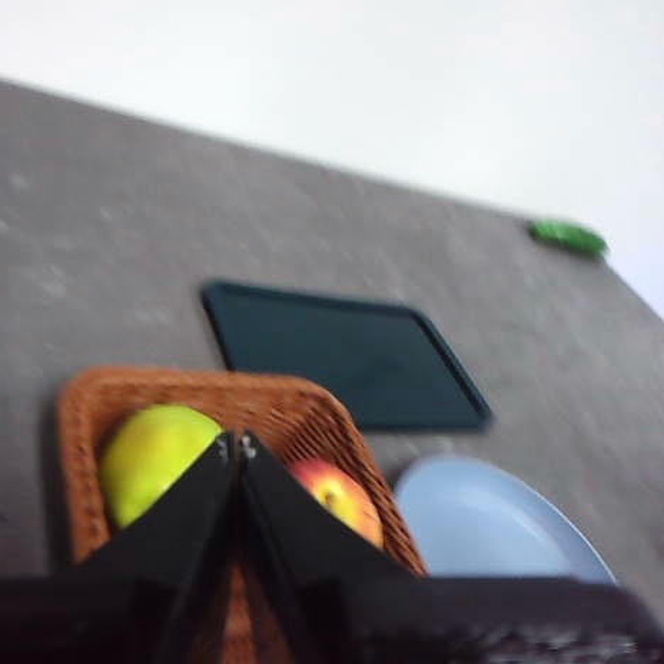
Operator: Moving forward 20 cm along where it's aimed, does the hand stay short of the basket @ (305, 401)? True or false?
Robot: true
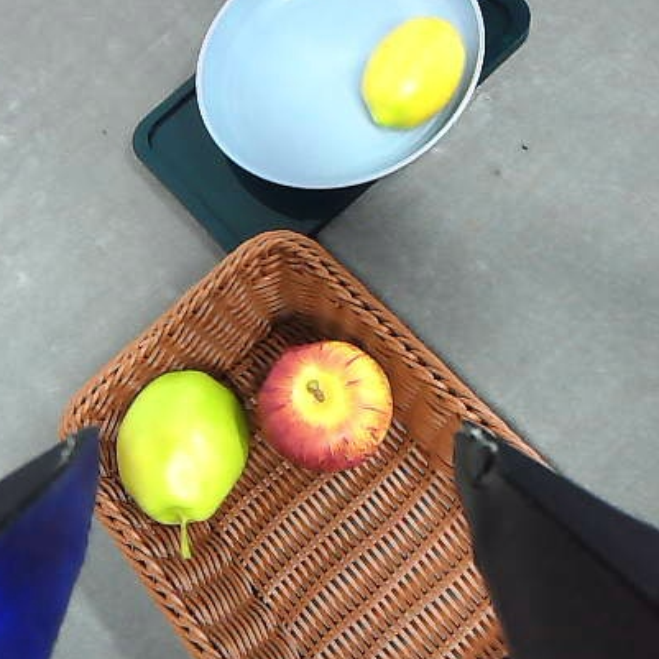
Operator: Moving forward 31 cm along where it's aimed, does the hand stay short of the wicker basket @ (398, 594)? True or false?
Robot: false
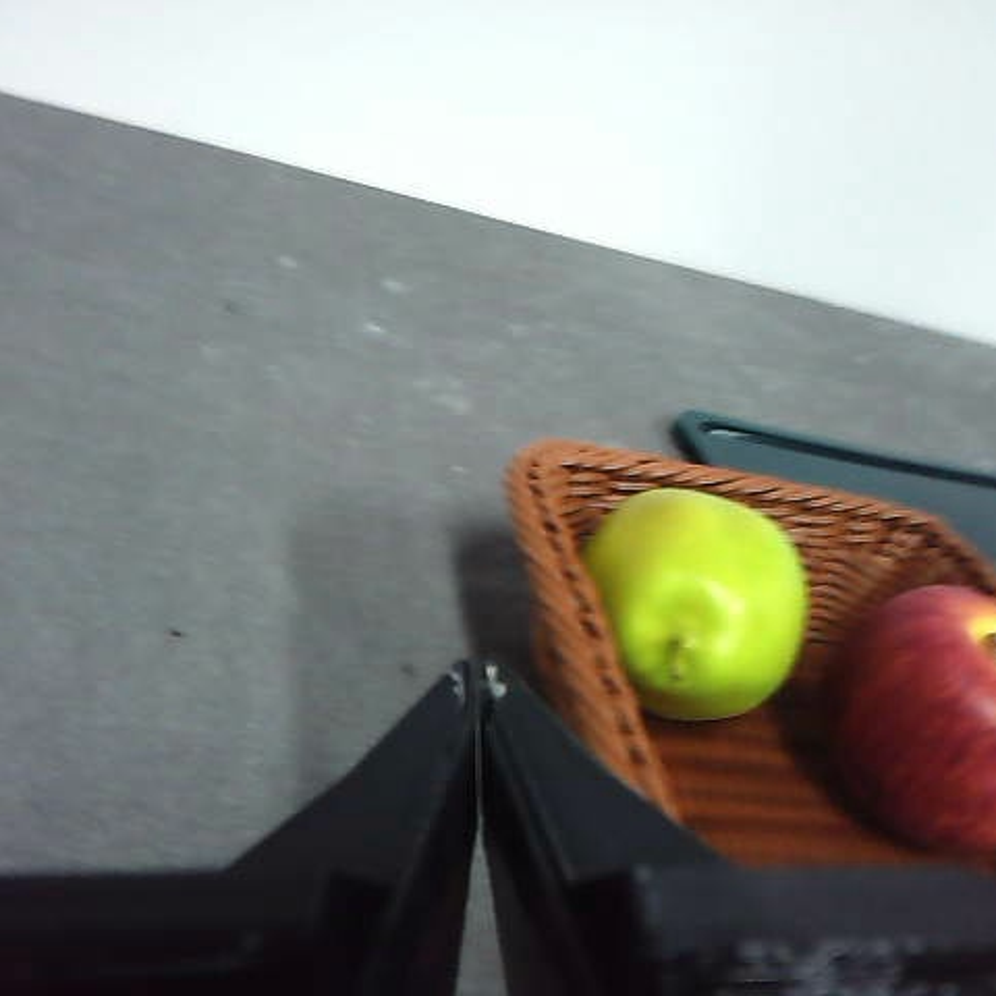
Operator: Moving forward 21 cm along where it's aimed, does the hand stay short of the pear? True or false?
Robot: false
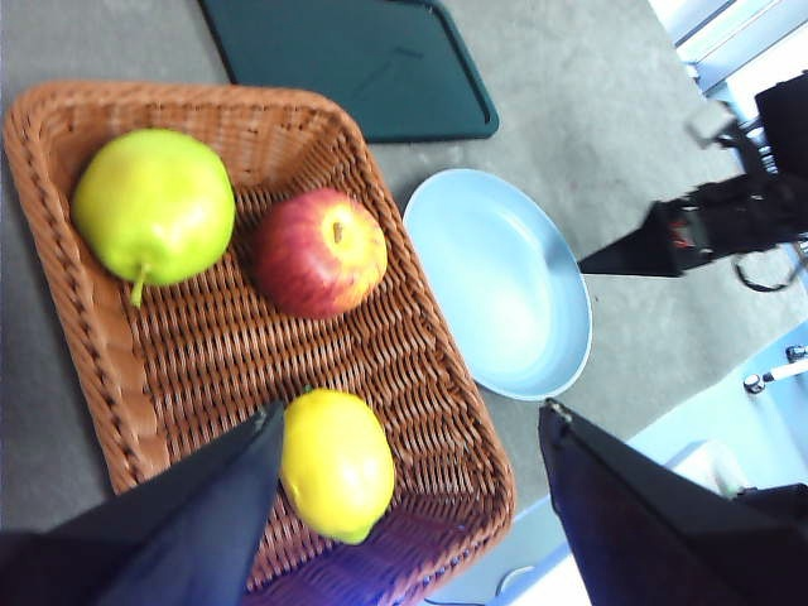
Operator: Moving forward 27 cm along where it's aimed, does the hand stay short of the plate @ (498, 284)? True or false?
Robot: true
